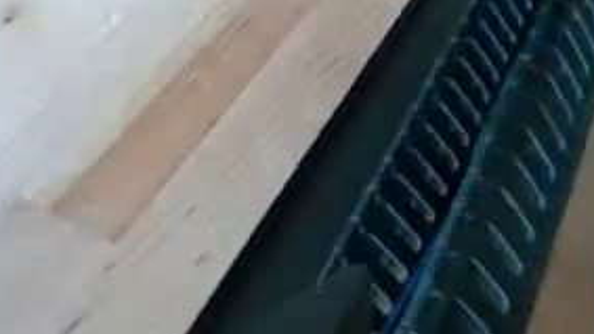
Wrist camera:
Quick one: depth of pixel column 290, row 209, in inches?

10.9

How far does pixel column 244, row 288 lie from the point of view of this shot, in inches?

10.1

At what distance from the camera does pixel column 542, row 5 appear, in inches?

10.8

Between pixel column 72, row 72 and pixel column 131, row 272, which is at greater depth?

pixel column 72, row 72

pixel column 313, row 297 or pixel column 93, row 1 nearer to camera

pixel column 313, row 297

